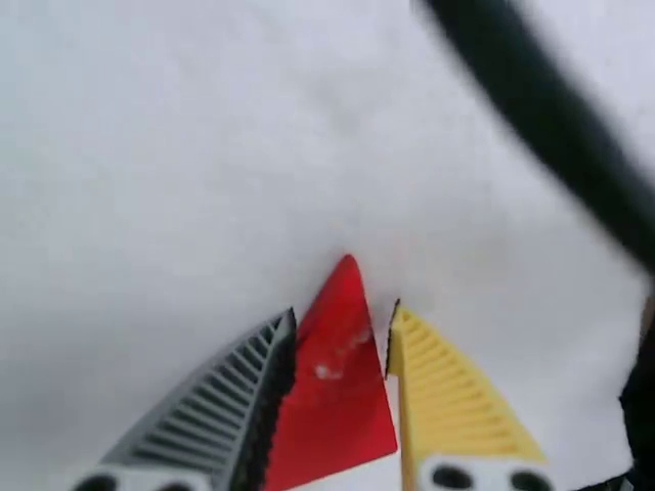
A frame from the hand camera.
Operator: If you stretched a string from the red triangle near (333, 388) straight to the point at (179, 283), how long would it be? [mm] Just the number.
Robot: 51
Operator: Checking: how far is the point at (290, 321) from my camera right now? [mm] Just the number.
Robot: 123
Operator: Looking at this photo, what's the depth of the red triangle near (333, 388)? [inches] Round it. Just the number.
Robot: 5
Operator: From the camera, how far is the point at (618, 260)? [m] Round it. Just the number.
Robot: 0.14
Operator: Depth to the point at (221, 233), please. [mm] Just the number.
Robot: 116
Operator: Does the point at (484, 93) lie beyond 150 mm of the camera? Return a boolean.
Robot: False
